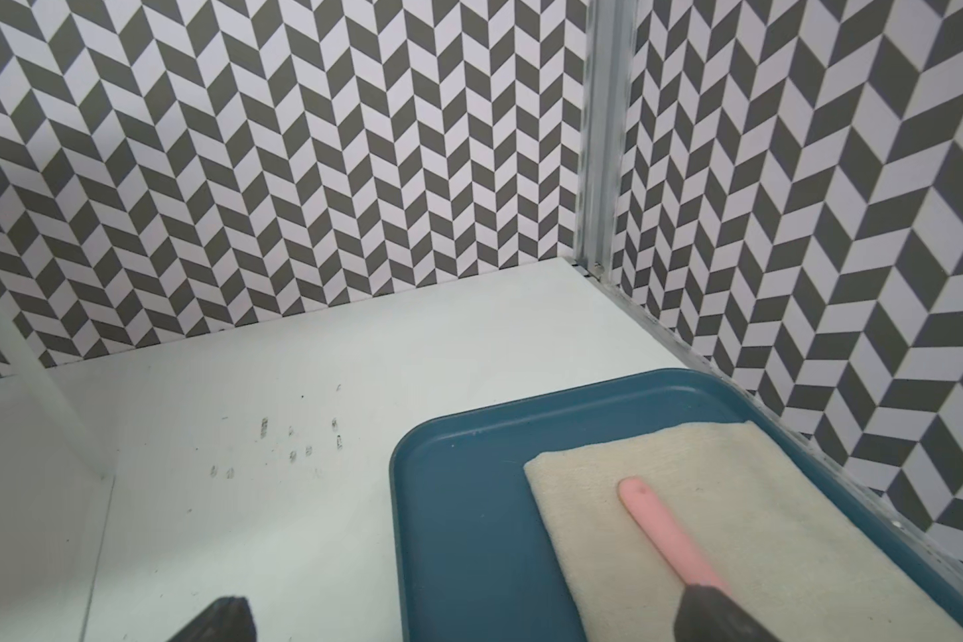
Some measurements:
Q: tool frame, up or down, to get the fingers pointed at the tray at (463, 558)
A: down
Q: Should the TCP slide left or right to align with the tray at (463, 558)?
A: right
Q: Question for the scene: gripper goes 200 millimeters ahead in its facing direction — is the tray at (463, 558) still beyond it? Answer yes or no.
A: no
